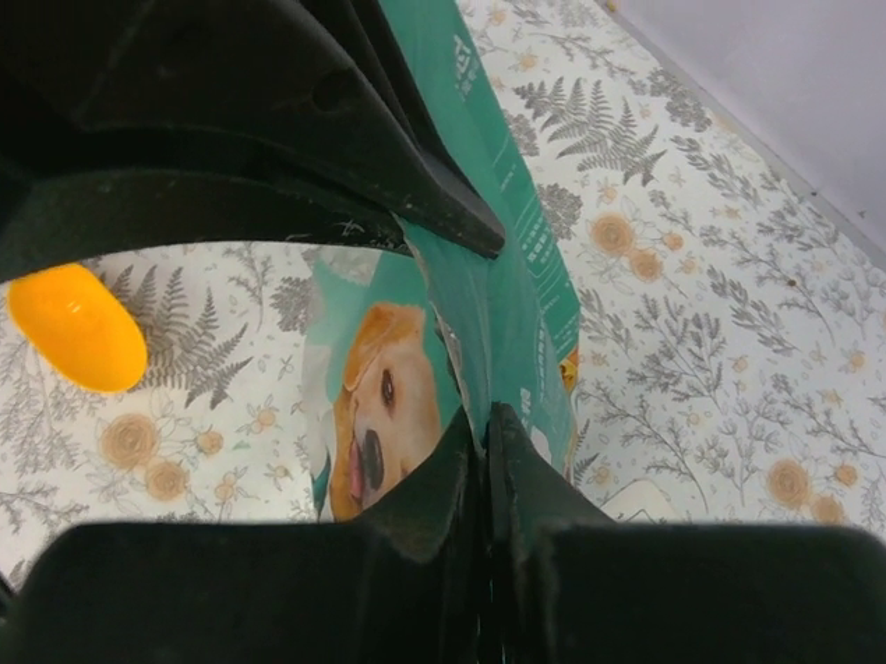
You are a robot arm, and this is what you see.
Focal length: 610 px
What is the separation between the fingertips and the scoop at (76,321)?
43.1 centimeters
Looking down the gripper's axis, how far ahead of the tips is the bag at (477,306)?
2.4 centimeters
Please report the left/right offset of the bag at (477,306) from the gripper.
0.2 centimeters to the left
